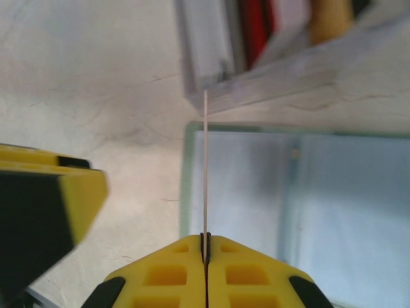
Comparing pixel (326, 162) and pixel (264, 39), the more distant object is pixel (326, 162).
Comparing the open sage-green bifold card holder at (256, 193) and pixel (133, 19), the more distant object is pixel (133, 19).
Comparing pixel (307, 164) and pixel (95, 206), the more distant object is pixel (307, 164).
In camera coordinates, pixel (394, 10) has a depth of 13 cm.
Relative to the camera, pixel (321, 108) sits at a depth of 15 cm.
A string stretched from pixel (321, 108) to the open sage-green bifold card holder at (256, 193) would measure 7 cm.
